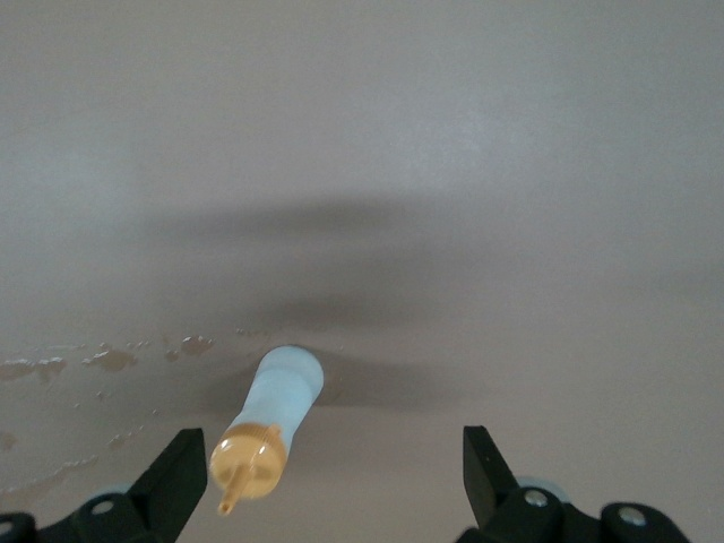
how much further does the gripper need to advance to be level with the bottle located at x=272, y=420 15.4 cm
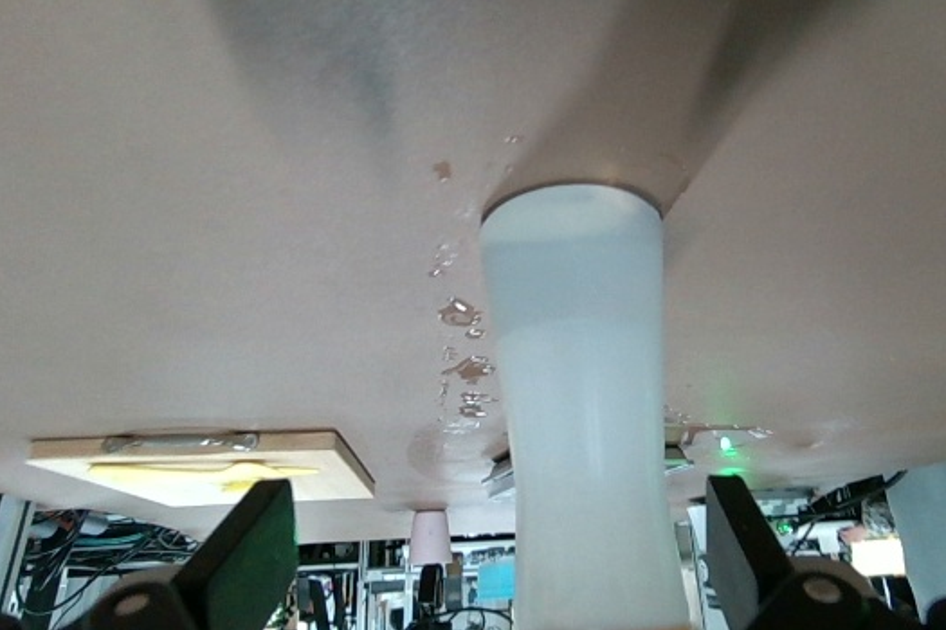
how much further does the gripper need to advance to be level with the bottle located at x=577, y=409 5.2 cm
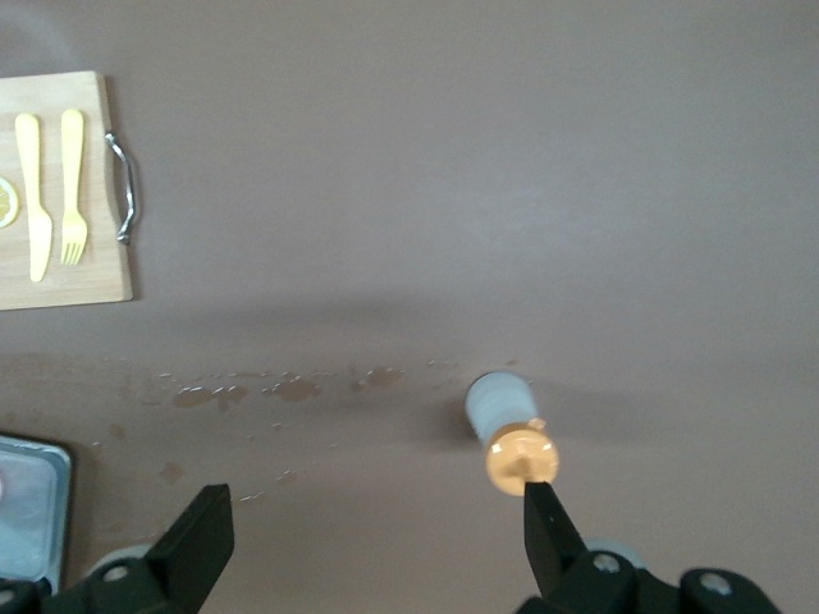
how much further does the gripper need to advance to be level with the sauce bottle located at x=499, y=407 26.3 cm
